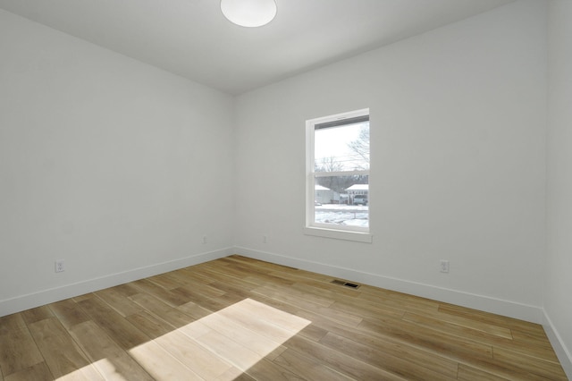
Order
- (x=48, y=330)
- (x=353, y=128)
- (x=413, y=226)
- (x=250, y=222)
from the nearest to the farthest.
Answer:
(x=48, y=330) < (x=413, y=226) < (x=353, y=128) < (x=250, y=222)

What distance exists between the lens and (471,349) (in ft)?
6.15

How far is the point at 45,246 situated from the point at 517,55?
4851 millimetres

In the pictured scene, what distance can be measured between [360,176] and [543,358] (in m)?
2.22

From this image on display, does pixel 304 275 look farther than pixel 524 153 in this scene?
Yes

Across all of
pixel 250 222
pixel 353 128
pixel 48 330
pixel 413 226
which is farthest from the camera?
pixel 250 222

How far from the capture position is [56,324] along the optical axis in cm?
222

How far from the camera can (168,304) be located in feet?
8.59

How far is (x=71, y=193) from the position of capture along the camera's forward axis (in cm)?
279

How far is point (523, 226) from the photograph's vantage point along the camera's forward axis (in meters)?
2.29

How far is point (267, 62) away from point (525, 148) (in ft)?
9.61

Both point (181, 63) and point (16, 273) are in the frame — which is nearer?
point (16, 273)

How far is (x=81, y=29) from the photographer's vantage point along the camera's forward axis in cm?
269

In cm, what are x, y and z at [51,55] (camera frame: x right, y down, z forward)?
(-243, -140, 267)

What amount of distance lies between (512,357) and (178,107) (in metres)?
4.44

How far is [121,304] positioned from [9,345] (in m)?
0.80

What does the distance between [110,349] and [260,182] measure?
9.36 feet

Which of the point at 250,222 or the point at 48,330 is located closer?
the point at 48,330

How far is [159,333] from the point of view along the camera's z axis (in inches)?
82.5

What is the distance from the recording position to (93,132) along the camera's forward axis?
2.96m

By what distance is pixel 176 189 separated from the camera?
12.4 feet

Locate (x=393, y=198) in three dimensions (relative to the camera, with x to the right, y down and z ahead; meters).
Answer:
(1.24, 0.09, 2.96)

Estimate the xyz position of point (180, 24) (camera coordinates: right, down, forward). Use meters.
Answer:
(-1.07, -1.69, 2.63)
